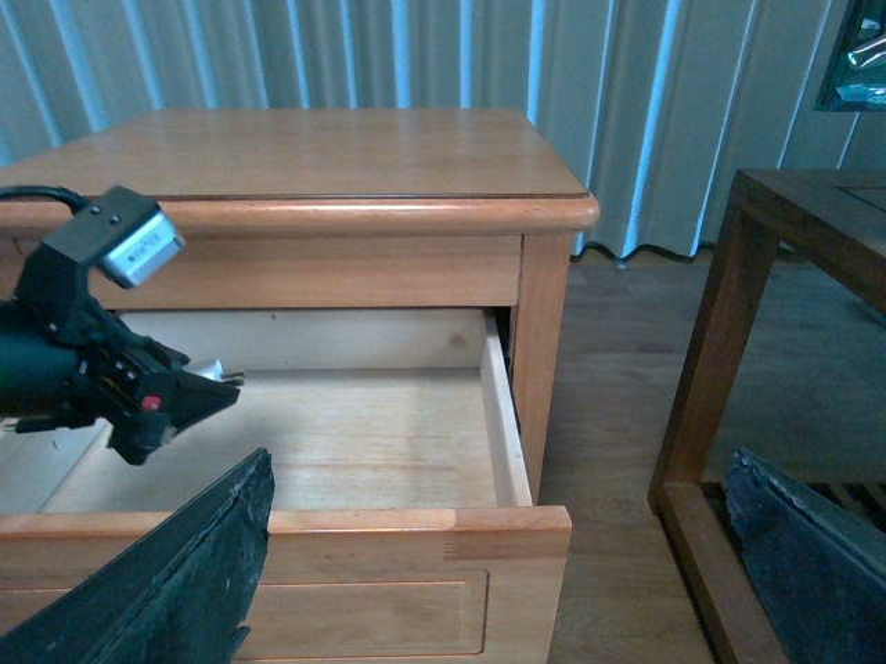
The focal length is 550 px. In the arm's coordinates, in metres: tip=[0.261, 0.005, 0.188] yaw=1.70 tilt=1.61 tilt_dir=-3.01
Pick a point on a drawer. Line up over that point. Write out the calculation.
Drawer: pixel (504, 417)
Going straight down, the gripper lands: below the image
Gap right in the image ≈ 0.031 m
Gap up in the image ≈ 0.235 m
Image right, in the arm's axes = (cos(yaw), sin(yaw)) = (cos(1.70), sin(1.70)) = (-0.129, 0.992)
Image up, in the arm's axes = (-sin(yaw), cos(yaw)) = (-0.992, -0.129)
Move = gap right * image right + gap up * image up = 0.031 * (-0.129, 0.992) + 0.235 * (-0.992, -0.129) = (-0.237, 0.000) m
New position = tip + move = (0.261, 0.005) + (-0.237, 0.000) = (0.024, 0.005) m
Length of the move = sqrt((-0.237)^2 + 0.000^2) = 0.237 m
Lined up to begin with (within 0.02 m)? 0.237 >= 0.02, so no
